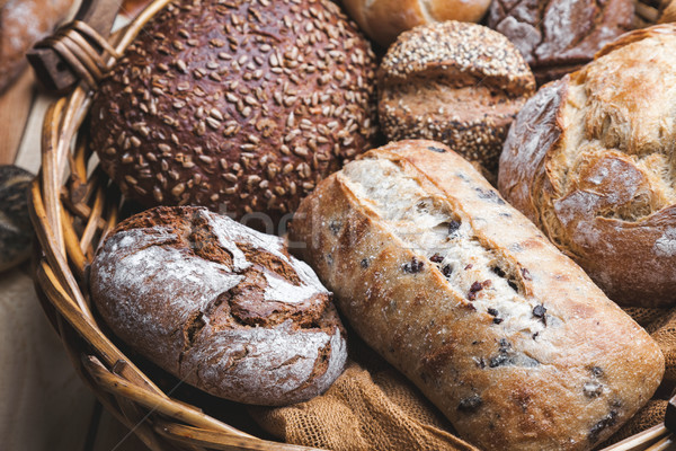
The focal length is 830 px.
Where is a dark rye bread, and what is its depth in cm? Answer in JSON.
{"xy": [219, 307], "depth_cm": 41.0}
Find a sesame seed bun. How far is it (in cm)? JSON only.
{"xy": [454, 89], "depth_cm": 52.4}
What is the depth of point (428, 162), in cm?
46.3
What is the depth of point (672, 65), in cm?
44.5
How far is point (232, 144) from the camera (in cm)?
49.6
